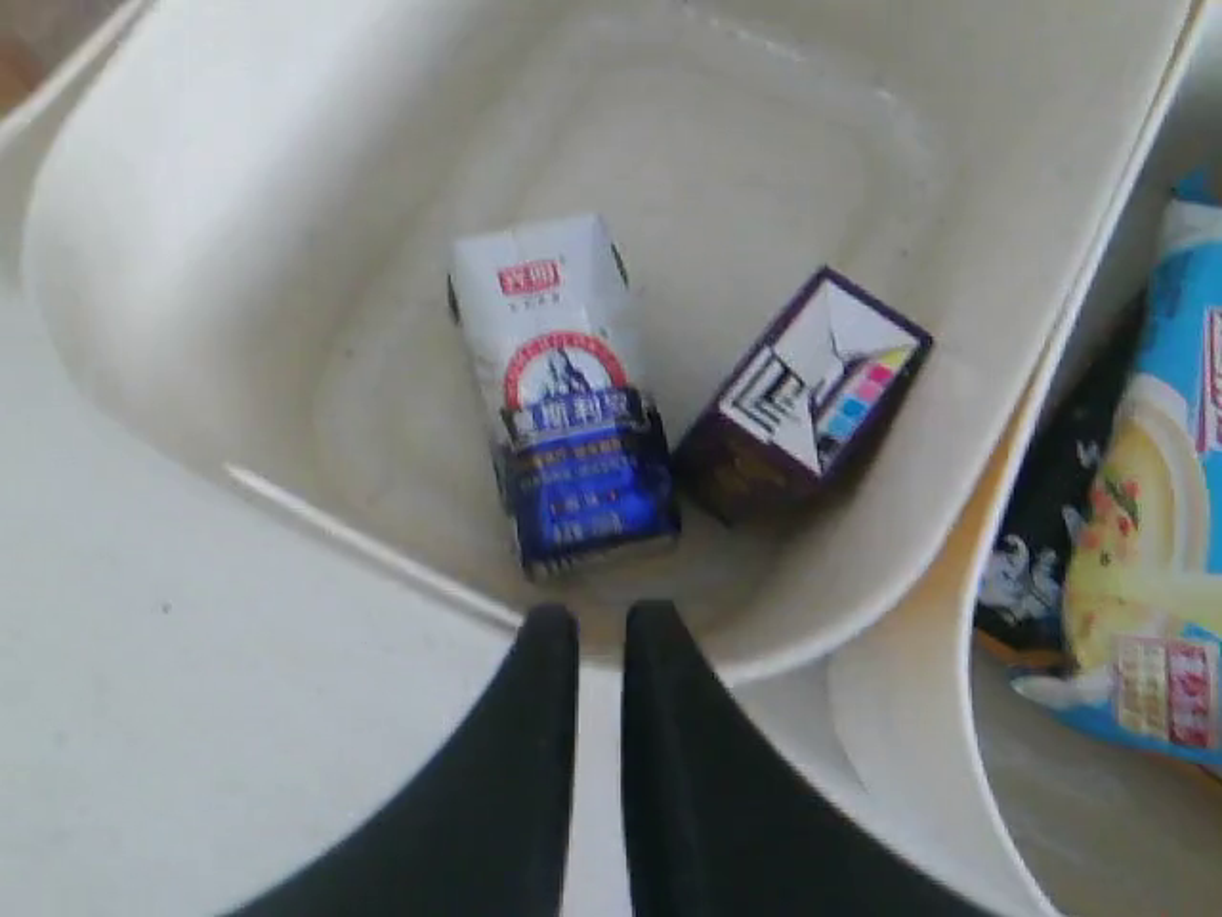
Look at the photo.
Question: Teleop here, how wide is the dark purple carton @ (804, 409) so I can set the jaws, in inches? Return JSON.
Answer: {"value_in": 1.5}

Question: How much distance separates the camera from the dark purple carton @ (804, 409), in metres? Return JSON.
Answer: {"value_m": 0.216}

